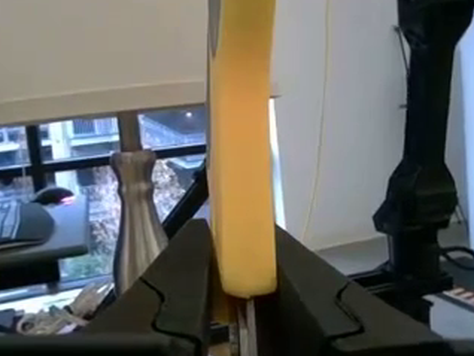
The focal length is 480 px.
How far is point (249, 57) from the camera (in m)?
0.084
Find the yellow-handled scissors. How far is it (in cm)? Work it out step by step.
Location: (243, 94)
Edge pixels: (210, 151), (269, 152)
Apparent size = sqrt((269 - 210)^2 + (152 - 151)^2) = 59 px
True size: about 1.1 cm
Distance = focal length * true size / apparent size = 480 * 1.1 / 59 = 8.9 cm
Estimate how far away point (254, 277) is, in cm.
8.1
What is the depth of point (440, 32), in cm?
56.6
